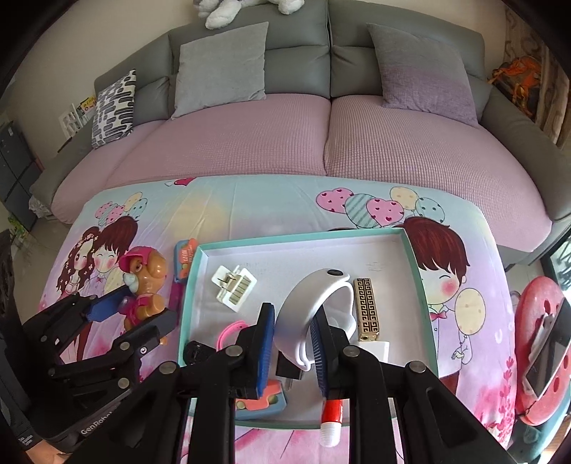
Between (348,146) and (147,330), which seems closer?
(147,330)

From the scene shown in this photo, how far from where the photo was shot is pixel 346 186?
365 mm

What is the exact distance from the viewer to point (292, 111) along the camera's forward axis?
0.59 m

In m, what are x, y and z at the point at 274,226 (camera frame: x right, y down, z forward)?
(-0.023, -0.039, 0.332)

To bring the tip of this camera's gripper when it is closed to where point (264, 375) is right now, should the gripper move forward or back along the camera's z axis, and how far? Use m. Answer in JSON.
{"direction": "back", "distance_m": 0.054}

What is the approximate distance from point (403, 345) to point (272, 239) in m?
0.21

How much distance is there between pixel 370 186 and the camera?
36.0 cm

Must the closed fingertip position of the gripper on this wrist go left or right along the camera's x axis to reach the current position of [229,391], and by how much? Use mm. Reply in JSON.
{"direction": "left", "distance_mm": 20}

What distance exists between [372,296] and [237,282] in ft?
0.50

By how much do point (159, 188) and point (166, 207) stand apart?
0.09 meters

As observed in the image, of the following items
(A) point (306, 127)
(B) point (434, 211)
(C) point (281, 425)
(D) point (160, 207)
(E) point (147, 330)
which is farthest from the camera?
(A) point (306, 127)

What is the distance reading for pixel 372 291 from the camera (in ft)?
0.78

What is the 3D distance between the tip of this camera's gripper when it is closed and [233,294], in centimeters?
14.6

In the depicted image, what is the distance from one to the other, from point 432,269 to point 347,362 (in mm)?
257

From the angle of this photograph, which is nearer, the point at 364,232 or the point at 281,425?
the point at 281,425

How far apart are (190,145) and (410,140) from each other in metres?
0.59

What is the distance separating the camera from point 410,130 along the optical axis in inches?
18.08

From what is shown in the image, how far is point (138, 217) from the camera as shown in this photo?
39.3 centimetres

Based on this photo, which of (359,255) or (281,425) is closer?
(281,425)

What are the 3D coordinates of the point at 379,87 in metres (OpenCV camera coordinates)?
(0.338, -0.613, 0.599)

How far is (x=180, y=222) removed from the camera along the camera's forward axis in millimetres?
364

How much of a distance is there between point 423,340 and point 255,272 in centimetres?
23.4

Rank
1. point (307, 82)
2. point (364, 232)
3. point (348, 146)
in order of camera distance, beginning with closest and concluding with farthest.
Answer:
point (364, 232), point (348, 146), point (307, 82)

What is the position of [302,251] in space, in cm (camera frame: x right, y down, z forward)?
(1.8, 0.0, 30.0)

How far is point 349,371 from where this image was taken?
7.2 cm

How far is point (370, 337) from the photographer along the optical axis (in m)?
0.20

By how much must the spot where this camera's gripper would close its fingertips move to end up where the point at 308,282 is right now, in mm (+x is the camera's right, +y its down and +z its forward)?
(10, -20, -8)
